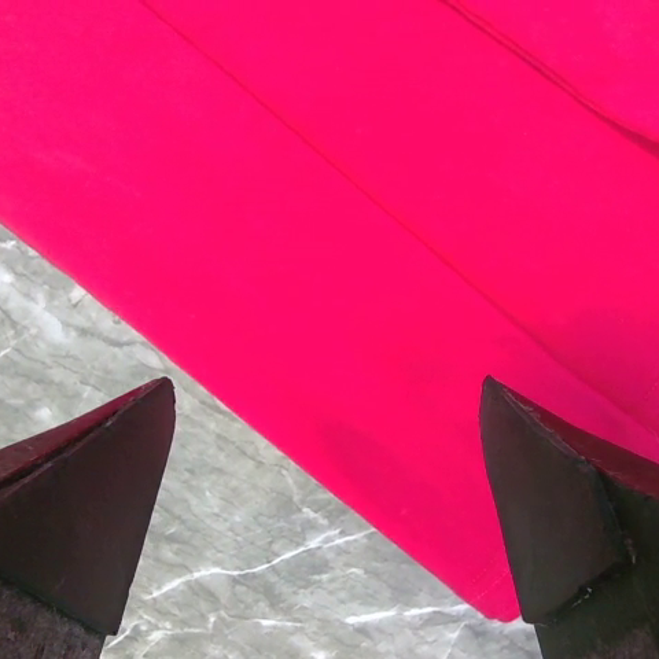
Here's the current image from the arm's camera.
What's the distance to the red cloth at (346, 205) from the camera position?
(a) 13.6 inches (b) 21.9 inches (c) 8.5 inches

c

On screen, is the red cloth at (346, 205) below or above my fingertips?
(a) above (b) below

a

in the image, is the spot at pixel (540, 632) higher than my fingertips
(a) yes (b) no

b

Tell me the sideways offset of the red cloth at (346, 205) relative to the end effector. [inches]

right: 0.2 inches

